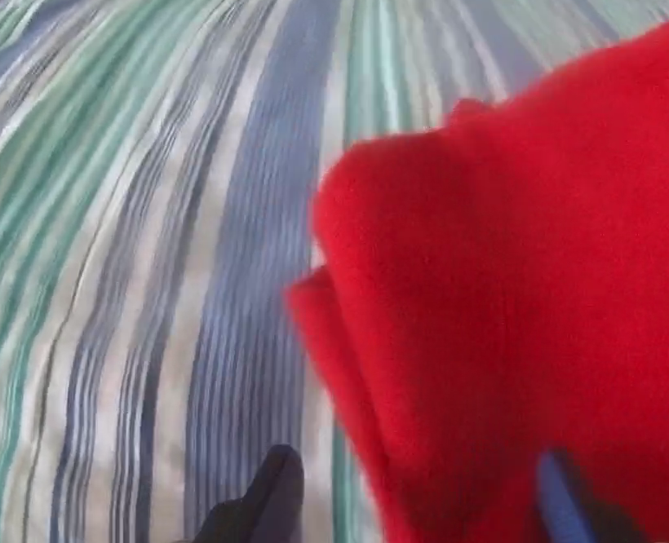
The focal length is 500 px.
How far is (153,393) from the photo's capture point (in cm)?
21.1

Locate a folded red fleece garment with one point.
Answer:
(595, 310)

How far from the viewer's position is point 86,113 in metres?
0.332

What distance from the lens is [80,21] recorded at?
43.0cm

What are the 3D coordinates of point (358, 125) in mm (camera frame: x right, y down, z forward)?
(14, -100, 337)

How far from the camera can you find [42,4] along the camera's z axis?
0.470 m

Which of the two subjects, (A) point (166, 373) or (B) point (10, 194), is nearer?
(A) point (166, 373)

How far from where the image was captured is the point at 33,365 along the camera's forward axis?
211 mm

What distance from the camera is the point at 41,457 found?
0.609 ft

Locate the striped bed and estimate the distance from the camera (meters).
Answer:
(57, 245), 0.255 meters

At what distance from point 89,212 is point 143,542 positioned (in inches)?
7.30

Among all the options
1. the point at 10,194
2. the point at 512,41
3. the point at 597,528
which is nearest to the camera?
the point at 597,528

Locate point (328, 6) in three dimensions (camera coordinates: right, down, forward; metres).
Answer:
(-0.016, -0.283, 0.486)

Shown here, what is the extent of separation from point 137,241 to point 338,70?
22.0cm

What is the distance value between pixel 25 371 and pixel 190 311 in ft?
0.297

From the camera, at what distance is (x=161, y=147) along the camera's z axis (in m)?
0.310

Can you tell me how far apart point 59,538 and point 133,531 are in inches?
1.39

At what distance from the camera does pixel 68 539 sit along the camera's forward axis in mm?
166

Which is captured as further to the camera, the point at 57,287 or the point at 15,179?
the point at 15,179
